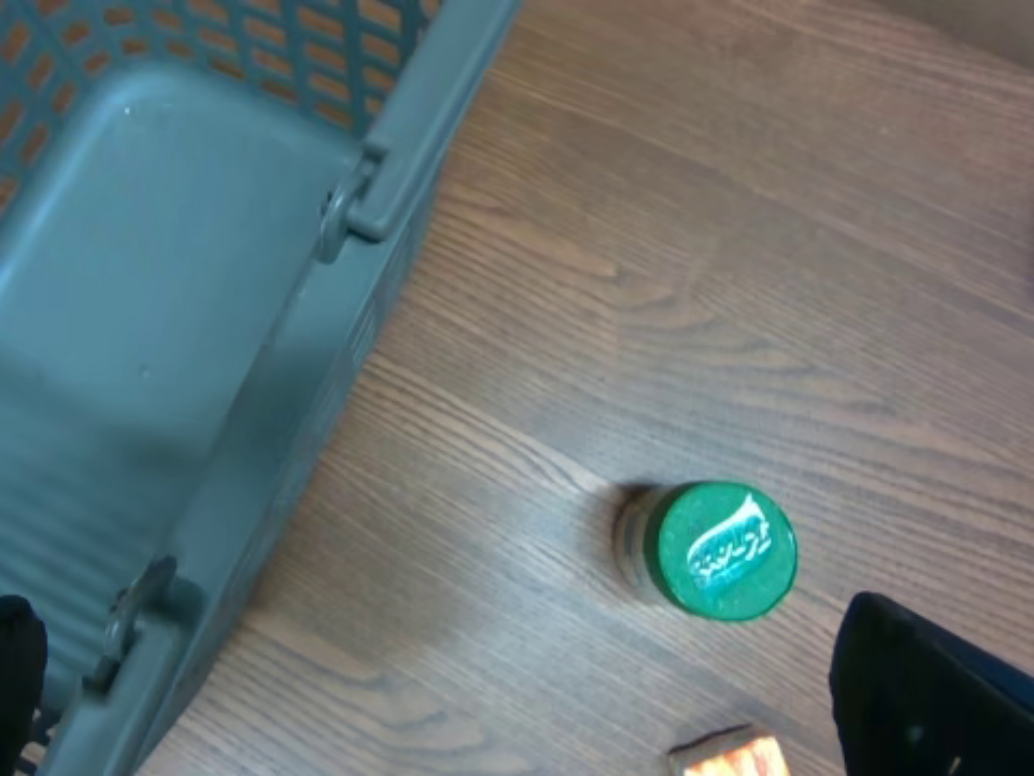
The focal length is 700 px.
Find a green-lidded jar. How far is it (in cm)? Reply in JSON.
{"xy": [703, 531], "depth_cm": 32.6}
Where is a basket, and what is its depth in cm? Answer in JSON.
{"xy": [80, 201], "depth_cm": 44.5}
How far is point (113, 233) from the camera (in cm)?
44.0
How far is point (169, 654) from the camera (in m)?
0.138
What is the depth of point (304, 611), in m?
0.406
